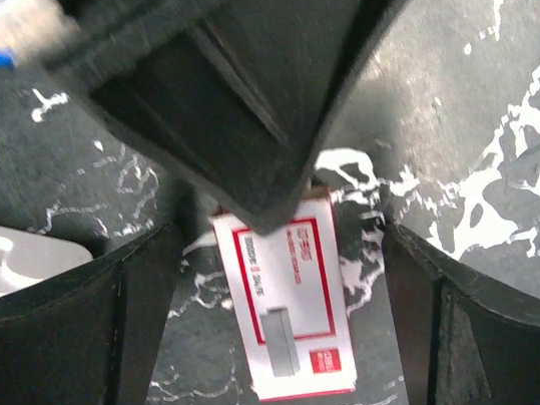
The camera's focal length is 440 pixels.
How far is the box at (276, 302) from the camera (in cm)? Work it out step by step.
Physical size ≈ 3.9 cm
Opposite edges: (235, 312), (342, 288)
Size in pixels = √((342 − 235)² + (312 − 288)²) = 110 px
Distance = focal length × physical size ÷ size in pixels = 440 × 3.9 ÷ 110 = 15.6 cm
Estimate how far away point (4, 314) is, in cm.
7.2
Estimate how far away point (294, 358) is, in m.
0.162
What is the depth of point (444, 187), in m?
0.148
